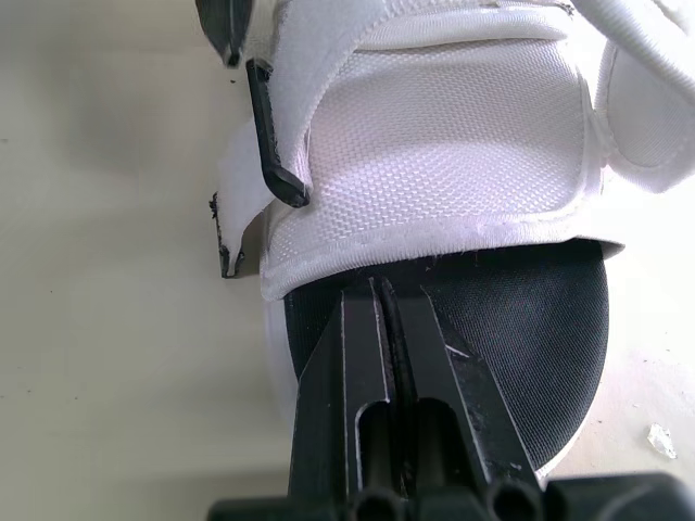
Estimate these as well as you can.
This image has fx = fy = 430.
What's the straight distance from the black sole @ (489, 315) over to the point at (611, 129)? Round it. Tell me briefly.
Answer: approx 6 cm
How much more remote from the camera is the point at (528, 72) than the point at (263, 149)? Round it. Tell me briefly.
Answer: 2 cm behind.
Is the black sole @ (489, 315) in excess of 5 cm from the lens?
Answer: Yes.
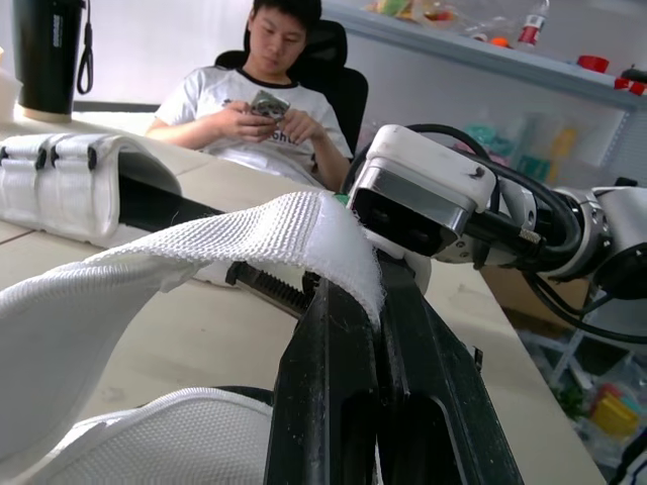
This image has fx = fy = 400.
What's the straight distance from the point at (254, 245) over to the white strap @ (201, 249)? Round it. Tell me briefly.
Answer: approx 1 cm
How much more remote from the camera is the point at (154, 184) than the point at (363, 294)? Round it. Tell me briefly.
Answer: 28 cm behind.
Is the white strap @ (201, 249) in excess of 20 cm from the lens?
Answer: No.
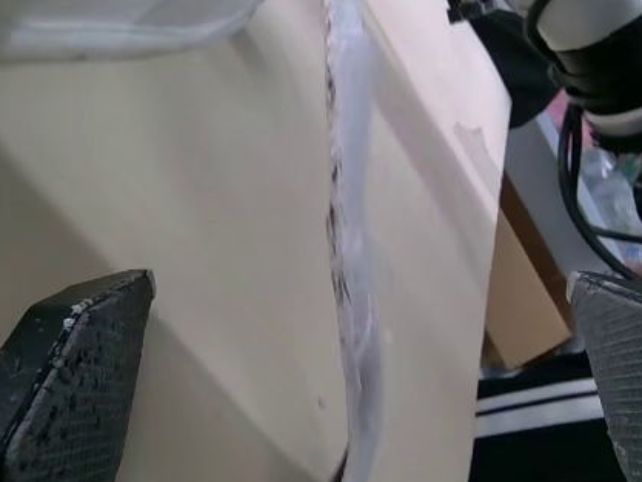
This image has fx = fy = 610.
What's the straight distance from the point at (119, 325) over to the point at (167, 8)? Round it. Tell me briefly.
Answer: approx 9 cm
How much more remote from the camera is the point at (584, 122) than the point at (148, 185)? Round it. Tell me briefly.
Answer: 18 cm behind.
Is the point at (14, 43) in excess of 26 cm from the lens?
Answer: No.
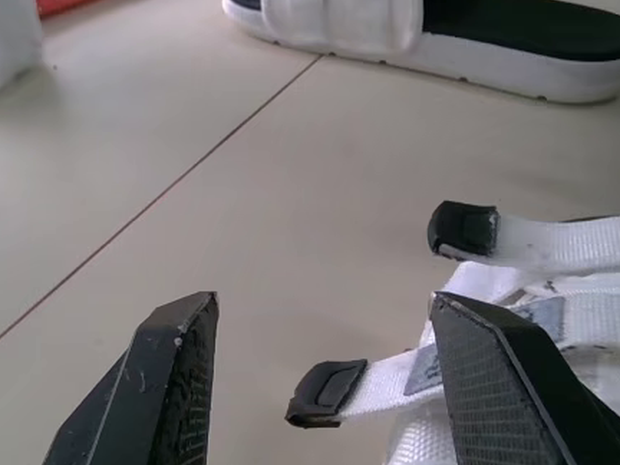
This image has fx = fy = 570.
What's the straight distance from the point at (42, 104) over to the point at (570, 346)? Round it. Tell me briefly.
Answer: approx 32 cm
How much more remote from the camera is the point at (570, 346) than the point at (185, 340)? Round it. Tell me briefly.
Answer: 3 cm behind.
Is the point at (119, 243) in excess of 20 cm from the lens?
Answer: Yes.
